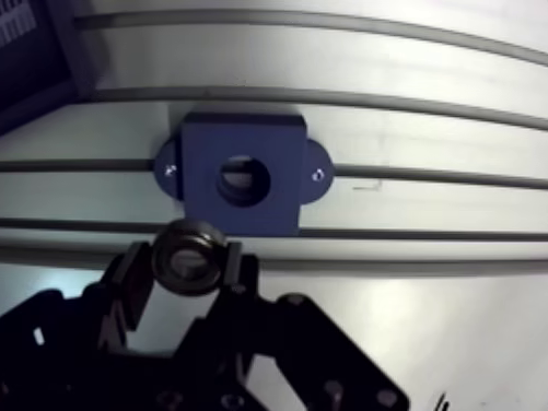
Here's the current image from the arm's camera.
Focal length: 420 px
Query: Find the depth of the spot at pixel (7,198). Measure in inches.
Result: 11.2
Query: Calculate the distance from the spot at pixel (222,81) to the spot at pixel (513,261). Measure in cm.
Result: 28.5
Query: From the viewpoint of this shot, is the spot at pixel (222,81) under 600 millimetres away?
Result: yes
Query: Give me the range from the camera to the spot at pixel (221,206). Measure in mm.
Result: 264
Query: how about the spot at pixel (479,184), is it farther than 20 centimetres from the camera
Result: yes
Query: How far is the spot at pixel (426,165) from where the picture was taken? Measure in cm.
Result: 28.4
